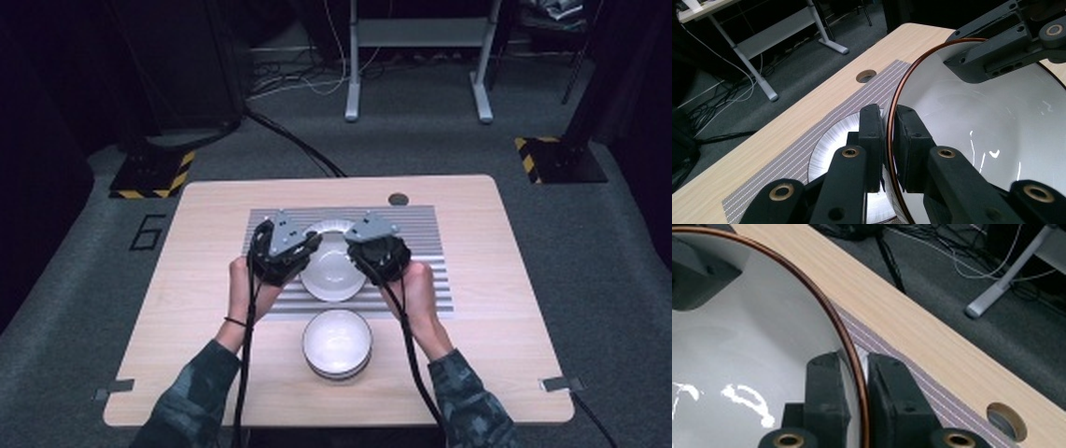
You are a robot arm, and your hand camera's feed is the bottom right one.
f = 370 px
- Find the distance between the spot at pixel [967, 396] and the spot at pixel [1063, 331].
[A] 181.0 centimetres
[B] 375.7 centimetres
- A
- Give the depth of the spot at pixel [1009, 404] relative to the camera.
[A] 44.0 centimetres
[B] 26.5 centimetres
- A
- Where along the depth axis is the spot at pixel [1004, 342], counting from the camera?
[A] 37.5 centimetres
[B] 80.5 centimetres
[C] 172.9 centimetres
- C
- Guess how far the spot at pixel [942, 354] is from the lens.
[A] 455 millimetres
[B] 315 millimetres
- A
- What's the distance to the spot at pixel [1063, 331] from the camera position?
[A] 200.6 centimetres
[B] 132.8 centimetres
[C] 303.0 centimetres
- A
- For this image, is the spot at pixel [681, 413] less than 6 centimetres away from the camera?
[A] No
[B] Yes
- A
